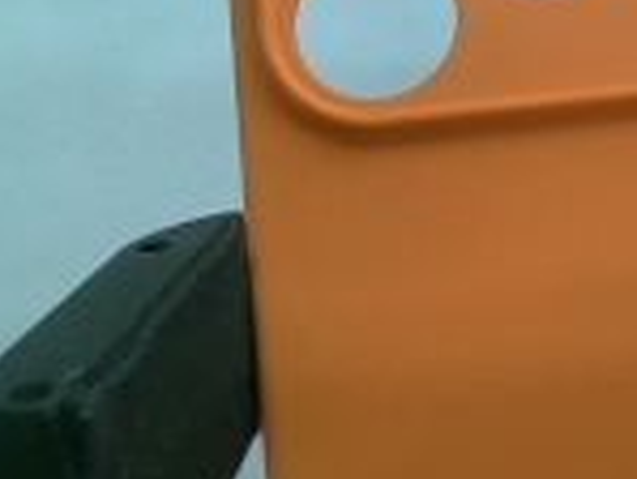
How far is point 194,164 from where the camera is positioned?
0.20m

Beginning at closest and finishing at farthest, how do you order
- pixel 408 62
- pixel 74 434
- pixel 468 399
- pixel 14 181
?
pixel 74 434 < pixel 468 399 < pixel 14 181 < pixel 408 62

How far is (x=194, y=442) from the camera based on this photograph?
8.1cm

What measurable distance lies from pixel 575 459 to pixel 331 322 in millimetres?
26

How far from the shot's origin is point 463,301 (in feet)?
0.28

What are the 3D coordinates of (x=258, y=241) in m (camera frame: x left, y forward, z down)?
(0.005, 0.091, 0.000)

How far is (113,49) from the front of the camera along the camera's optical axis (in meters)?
0.21

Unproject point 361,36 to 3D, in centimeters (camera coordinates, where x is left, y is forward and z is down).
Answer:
(-1.2, 23.7, -5.1)

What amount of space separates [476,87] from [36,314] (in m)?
0.12

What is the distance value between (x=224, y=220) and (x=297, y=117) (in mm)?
12

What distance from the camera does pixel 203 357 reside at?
82mm

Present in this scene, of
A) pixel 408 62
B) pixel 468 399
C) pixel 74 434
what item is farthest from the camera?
pixel 408 62

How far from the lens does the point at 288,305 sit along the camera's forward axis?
9.0 cm

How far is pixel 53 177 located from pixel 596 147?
0.13 metres

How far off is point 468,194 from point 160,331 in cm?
3.0

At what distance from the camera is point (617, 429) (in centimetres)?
8.1

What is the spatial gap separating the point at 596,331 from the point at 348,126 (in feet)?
0.10

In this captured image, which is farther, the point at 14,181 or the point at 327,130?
the point at 14,181

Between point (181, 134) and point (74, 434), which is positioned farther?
point (181, 134)

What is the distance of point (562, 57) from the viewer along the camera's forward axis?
0.279 ft

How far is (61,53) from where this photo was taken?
206 millimetres

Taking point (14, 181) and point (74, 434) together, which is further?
point (14, 181)

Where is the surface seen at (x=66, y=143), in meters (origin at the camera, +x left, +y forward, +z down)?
(0.047, 0.196, -0.019)
